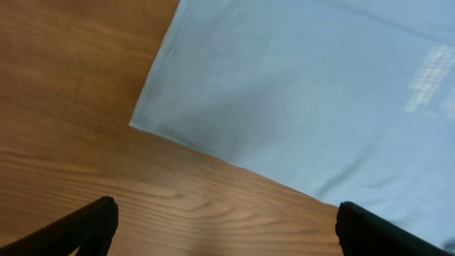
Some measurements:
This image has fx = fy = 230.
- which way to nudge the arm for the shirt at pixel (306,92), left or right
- Right
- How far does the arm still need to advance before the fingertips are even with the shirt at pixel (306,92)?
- 16.2 centimetres
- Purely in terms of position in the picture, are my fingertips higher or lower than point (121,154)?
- Lower
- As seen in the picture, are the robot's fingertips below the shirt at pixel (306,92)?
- Yes
